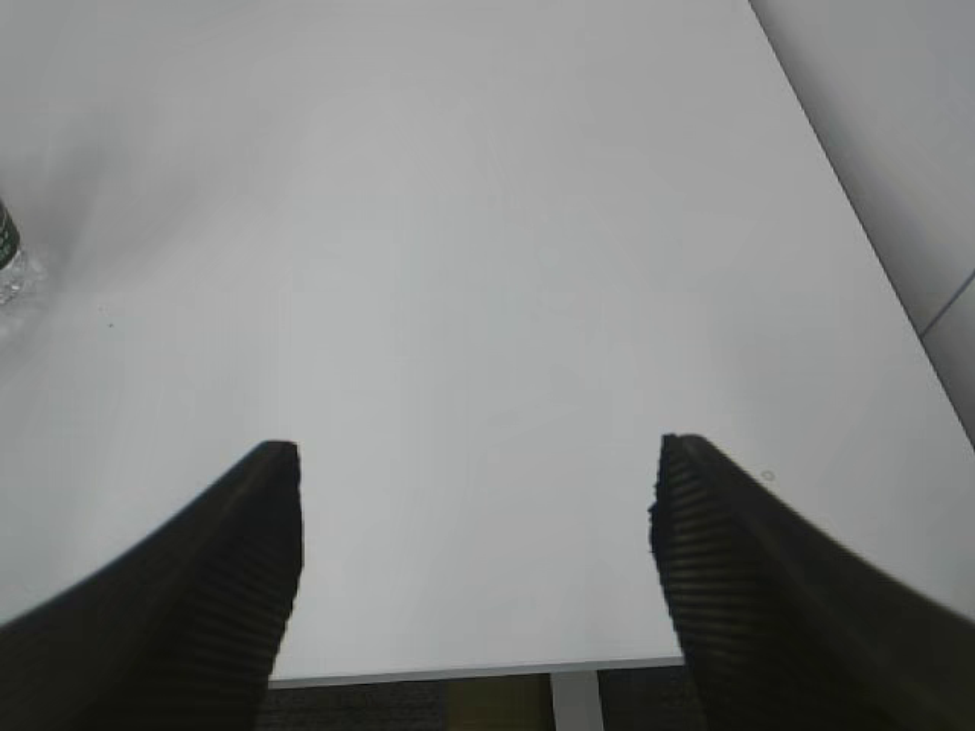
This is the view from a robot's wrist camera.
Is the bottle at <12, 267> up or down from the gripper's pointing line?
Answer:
It's down in the gripper's frame.
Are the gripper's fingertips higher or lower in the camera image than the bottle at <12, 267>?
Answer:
In the camera image, the gripper's fingertips appear lower than the bottle at <12, 267>.
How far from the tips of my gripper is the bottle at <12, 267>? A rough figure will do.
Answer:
Distance is 42 centimeters.
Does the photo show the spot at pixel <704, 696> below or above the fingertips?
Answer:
In the photo, the spot at pixel <704, 696> is below the fingertips.
